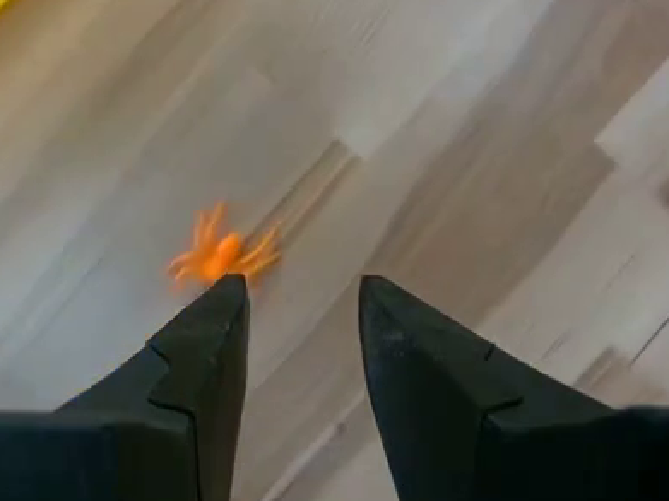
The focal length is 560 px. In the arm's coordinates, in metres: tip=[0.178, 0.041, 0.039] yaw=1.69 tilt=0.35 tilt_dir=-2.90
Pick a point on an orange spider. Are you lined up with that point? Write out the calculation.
Orange spider: at (218, 253)
Spot straight below the gripper: (302, 273)
Gap right in the picture: about -0.024 m
Gap up in the picture: about 0.006 m
Picture right, in the arm's axes = (cos(yaw), sin(yaw)) = (cos(1.69), sin(1.69)) = (-0.119, 0.993)
Picture up, in the arm's axes = (-sin(yaw), cos(yaw)) = (-0.993, -0.119)
Move = gap right * picture right + gap up * picture up = -0.024 * (-0.119, 0.993) + 0.006 * (-0.993, -0.119) = (-0.003, -0.025) m
Goal = tip + move = (0.178, 0.041) + (-0.003, -0.025) = (0.175, 0.016) m
Length of the move = sqrt((-0.003)^2 + (-0.025)^2) = 0.025 m
Lined up (within 0.02 m)? 0.025 >= 0.02, so no
